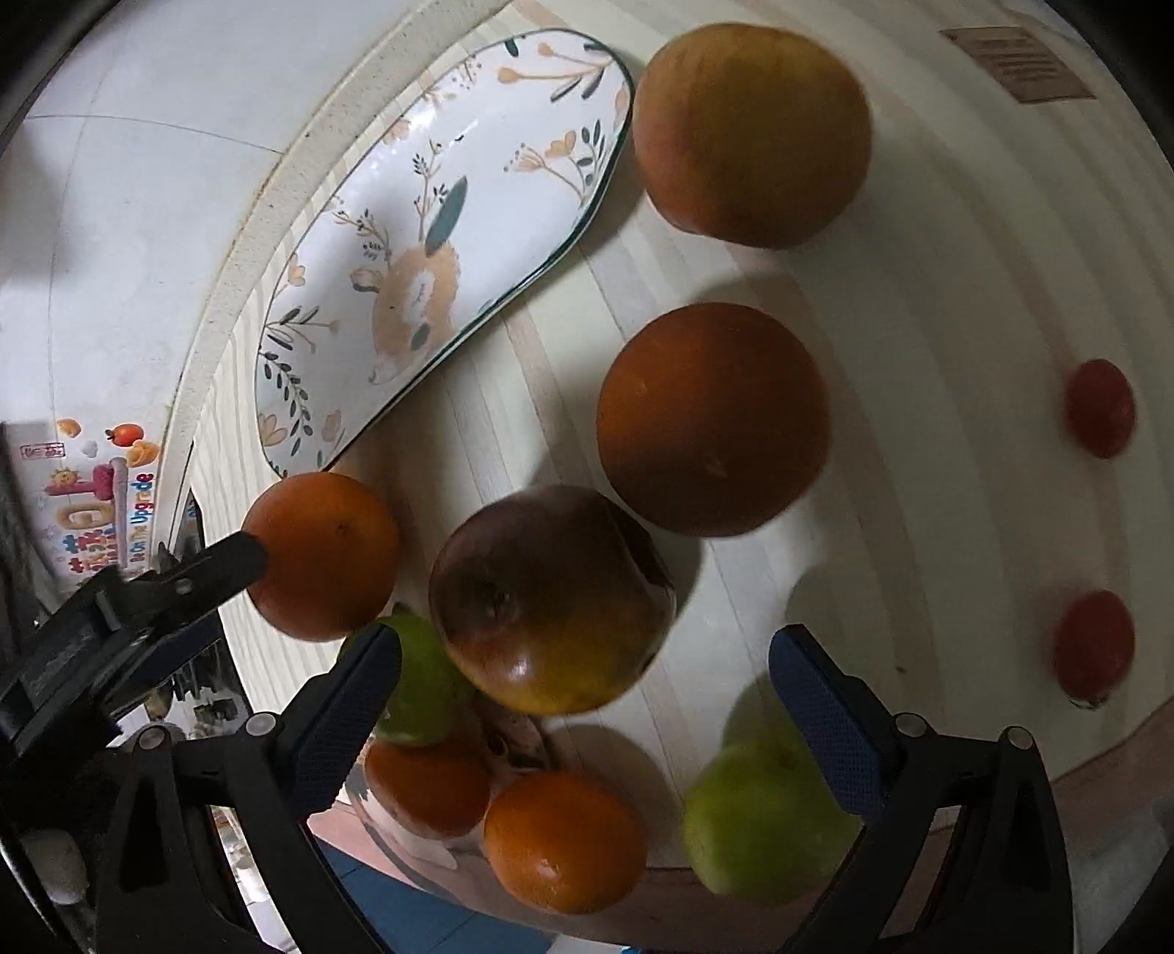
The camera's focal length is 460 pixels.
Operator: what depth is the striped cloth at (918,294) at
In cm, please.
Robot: I'd estimate 9.3 centimetres.
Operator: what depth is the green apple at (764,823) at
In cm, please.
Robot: I'd estimate 8.4 centimetres.
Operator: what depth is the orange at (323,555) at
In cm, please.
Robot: I'd estimate 15.2 centimetres.
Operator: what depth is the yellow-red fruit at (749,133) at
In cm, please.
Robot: I'd estimate 6.8 centimetres.
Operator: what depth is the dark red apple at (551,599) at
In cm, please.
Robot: I'd estimate 10.0 centimetres.
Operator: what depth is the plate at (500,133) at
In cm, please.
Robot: I'd estimate 14.9 centimetres.
